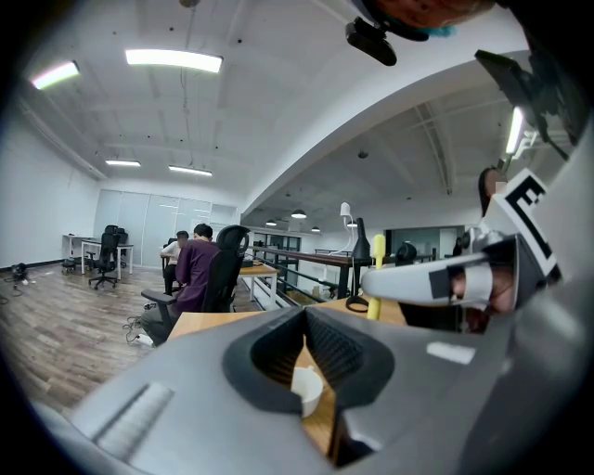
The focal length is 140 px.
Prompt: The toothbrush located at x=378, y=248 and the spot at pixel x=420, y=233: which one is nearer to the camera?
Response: the toothbrush located at x=378, y=248

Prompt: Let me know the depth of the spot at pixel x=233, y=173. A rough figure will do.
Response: 4.2m

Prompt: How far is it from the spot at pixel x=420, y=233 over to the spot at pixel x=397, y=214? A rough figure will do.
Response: 1.1m

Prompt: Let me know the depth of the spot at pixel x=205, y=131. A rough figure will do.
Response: 2.4m

